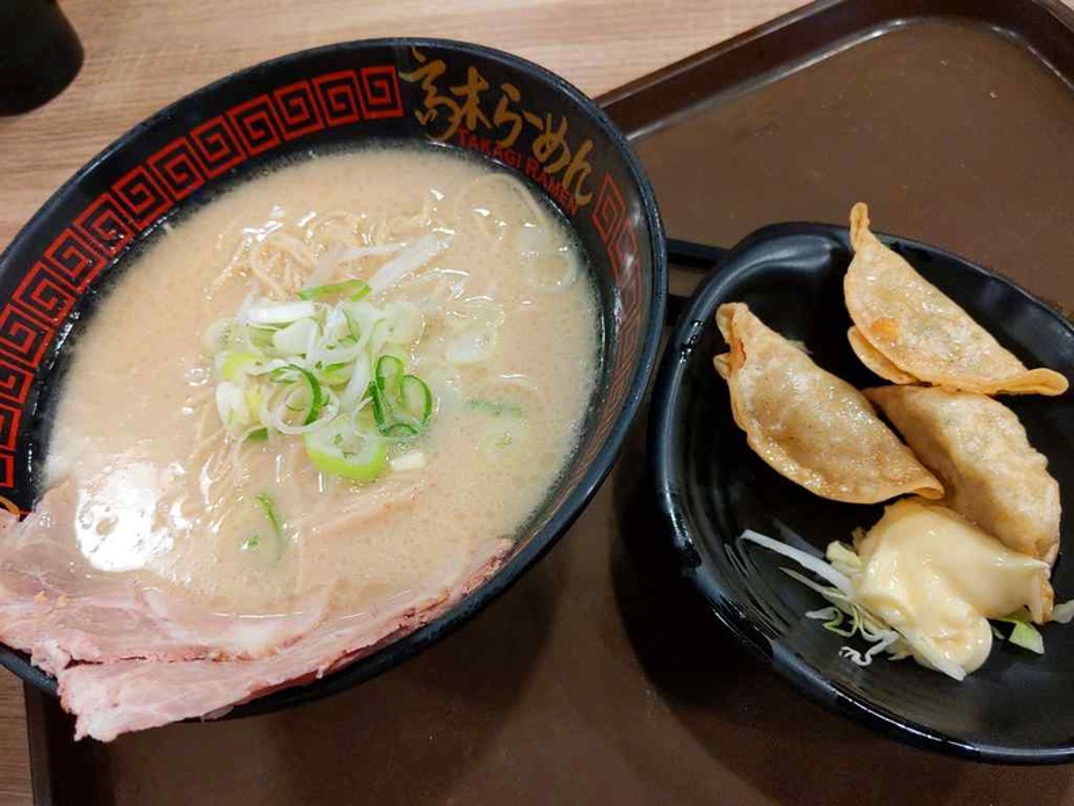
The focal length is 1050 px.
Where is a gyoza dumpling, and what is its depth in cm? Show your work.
Position in the image: (810, 419)
Edges: (718, 322), (940, 495)
Apparent span = sqrt((940 - 718)**2 + (495 - 322)**2) = 281 px
Physical span ~ 8.9 cm
Depth = focal length * physical span / apparent span = 1050 * 8.9 / 281 = 33.3 cm
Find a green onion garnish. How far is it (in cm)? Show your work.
Position in the image: (323, 377)
Edges: (209, 348), (434, 407)
Apparent span = sqrt((434 - 209)**2 + (407 - 348)**2) = 233 px
Physical span ~ 6.8 cm
Depth = focal length * physical span / apparent span = 1050 * 6.8 / 233 = 30.6 cm
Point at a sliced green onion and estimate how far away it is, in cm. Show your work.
Position in the image: (346, 453)
Edges: (303, 441), (385, 462)
Apparent span = sqrt((385 - 303)**2 + (462 - 441)**2) = 85 px
Physical span ~ 2.4 cm
Depth = focal length * physical span / apparent span = 1050 * 2.4 / 85 = 29.6 cm
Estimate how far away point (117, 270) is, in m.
0.343
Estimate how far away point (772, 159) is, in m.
0.397
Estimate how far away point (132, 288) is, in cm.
34.3
